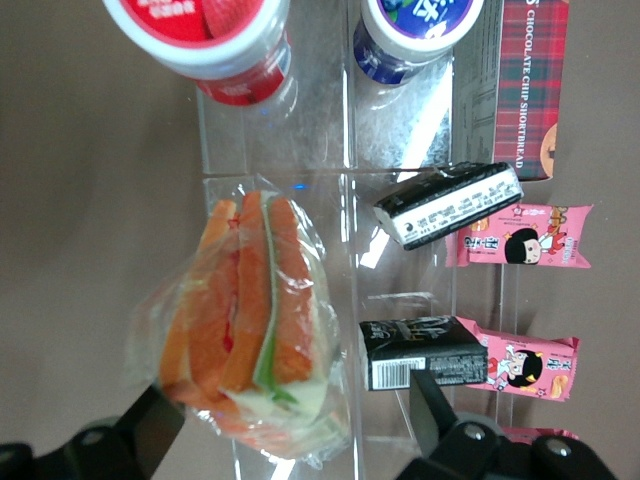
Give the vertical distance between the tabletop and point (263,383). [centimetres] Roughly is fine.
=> It's 26 cm up.
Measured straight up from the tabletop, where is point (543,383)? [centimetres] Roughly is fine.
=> It's 7 cm up.
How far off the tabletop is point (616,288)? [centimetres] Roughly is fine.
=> It's 0 cm up.
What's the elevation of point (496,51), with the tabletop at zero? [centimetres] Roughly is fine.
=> It's 11 cm up.
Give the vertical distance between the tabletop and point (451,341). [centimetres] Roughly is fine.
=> Its height is 14 cm.
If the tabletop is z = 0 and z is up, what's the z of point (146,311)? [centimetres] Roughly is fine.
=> Its height is 23 cm.
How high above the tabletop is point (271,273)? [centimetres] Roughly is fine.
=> It's 22 cm up.
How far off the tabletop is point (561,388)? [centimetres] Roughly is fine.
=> It's 7 cm up.
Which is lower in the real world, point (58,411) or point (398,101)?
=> Point (58,411) is lower.
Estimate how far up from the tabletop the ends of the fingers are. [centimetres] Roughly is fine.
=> The drop is 21 cm.
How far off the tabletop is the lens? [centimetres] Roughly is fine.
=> It's 35 cm up.
